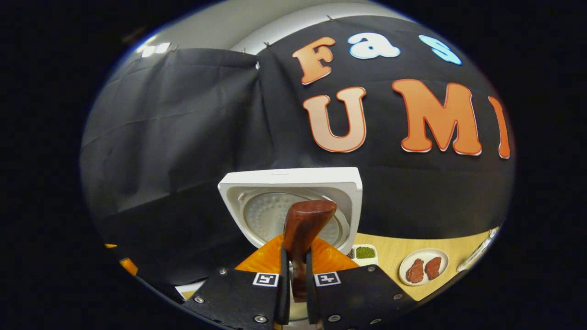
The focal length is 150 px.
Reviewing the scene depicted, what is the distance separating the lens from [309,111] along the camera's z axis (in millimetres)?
674

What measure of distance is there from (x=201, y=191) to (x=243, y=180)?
0.720m

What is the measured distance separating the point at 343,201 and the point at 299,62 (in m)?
0.847

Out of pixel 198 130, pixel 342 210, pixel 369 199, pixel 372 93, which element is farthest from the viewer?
pixel 198 130

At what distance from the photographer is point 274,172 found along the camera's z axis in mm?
214

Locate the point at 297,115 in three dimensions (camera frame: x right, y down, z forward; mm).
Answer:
(15, -324, 744)

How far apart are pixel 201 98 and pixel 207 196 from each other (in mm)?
666

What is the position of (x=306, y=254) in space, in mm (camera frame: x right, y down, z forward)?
(9, 77, 97)

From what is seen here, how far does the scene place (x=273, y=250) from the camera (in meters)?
0.101

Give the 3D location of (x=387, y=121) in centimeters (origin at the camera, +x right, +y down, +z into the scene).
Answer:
(34.0, -19.7, 43.9)

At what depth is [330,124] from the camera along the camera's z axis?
620mm

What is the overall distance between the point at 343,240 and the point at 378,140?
1.479 ft

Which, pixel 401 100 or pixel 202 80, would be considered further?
pixel 202 80

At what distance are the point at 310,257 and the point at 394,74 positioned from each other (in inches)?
25.88

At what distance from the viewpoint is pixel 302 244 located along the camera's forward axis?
93 mm

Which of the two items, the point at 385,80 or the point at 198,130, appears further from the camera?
the point at 198,130

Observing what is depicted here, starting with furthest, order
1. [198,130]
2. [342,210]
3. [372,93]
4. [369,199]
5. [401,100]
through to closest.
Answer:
1. [198,130]
2. [369,199]
3. [372,93]
4. [401,100]
5. [342,210]

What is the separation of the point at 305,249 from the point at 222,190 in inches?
6.67

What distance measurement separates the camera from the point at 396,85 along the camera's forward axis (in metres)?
0.361

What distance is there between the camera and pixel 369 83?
0.431 metres

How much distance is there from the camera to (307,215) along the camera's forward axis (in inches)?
3.25

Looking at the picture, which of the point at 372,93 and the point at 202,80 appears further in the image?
the point at 202,80

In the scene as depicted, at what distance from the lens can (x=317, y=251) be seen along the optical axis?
100 millimetres
